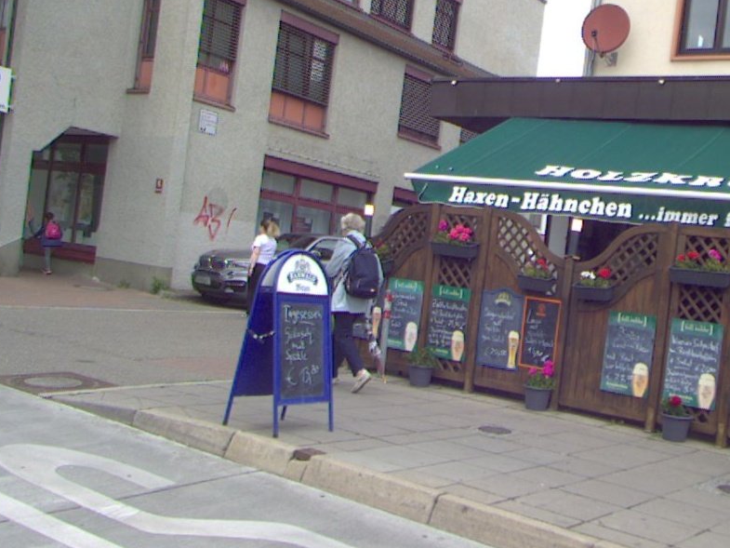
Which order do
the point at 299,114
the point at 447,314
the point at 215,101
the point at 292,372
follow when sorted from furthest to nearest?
the point at 299,114 > the point at 215,101 > the point at 447,314 > the point at 292,372

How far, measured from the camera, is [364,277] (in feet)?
29.5

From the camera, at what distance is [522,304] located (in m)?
9.18

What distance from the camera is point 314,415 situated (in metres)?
7.52

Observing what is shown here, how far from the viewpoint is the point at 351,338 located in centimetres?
908

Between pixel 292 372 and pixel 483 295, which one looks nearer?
pixel 292 372

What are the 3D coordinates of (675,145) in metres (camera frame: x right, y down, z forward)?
(3.45, -1.38, 9.83)

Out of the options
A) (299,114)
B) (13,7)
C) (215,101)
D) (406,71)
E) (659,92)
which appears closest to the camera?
(659,92)

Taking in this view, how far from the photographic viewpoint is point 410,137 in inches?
1017

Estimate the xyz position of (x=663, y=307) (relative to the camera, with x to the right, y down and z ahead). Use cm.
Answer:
(276, 30, 817)

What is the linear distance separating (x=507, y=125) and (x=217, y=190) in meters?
10.4

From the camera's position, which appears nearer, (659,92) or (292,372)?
(292,372)

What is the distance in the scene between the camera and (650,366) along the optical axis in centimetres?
819

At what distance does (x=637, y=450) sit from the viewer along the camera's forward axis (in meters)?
7.29

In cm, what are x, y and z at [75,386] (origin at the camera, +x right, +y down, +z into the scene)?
(-238, 92, 820)

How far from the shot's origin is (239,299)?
18351mm

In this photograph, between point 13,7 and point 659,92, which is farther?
point 13,7

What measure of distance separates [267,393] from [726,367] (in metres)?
3.98

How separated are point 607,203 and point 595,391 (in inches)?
70.2

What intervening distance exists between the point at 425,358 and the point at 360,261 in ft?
4.68

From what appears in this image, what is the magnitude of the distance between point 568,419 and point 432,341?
2.00 m

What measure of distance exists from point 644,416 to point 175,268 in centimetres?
1356

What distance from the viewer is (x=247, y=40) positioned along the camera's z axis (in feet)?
68.8
